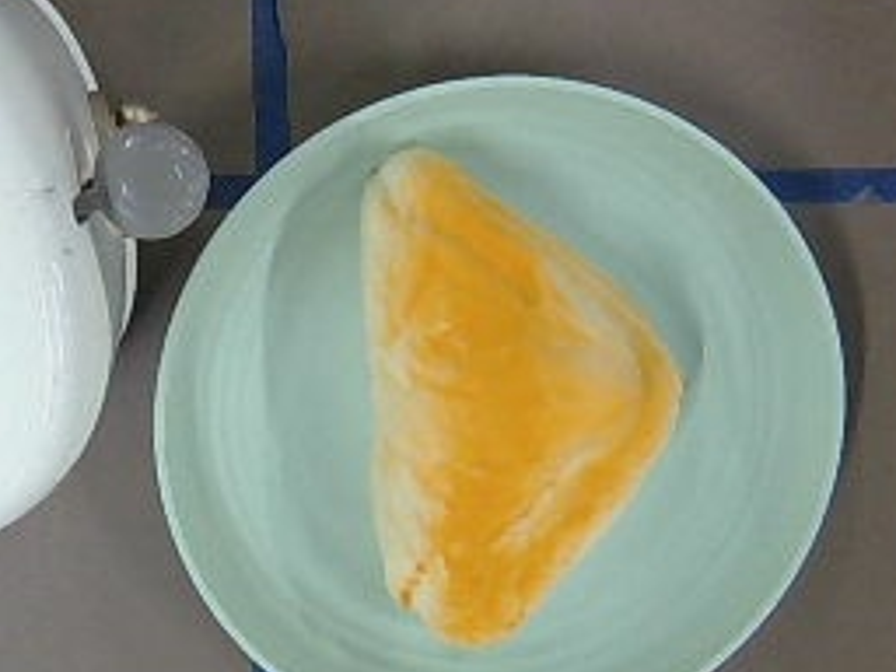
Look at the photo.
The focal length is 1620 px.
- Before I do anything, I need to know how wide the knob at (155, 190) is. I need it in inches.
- 0.9 inches
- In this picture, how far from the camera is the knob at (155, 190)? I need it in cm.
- 33.5 centimeters
